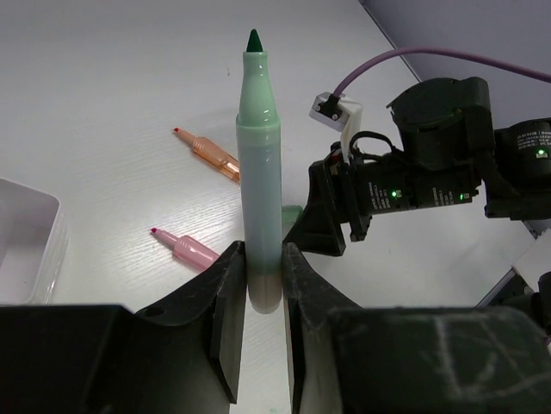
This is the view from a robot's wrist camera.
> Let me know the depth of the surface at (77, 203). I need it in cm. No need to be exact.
36 centimetres.
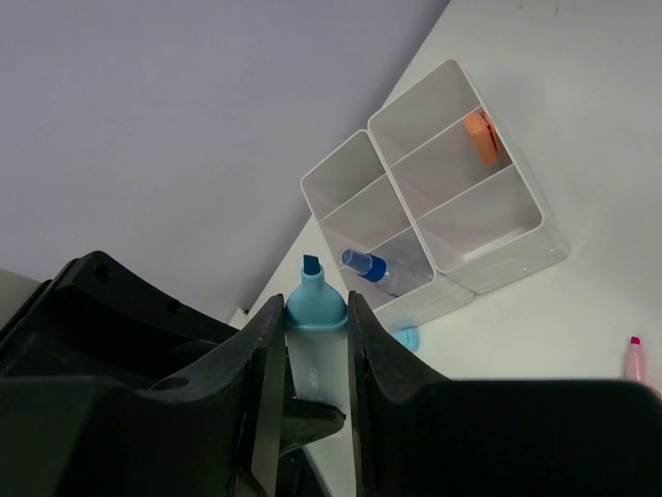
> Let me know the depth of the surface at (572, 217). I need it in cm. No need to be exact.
35 centimetres.
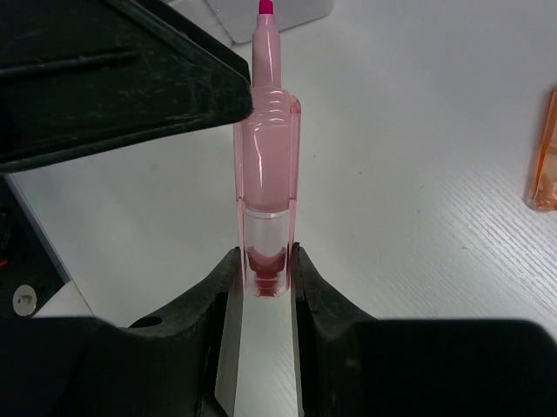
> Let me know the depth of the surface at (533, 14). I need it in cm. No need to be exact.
24 centimetres.
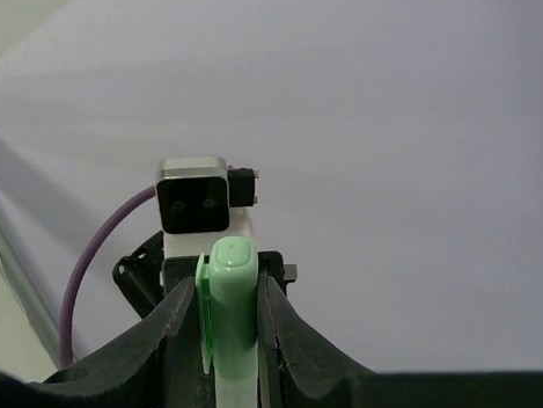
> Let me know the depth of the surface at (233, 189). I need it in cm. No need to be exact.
27 centimetres.
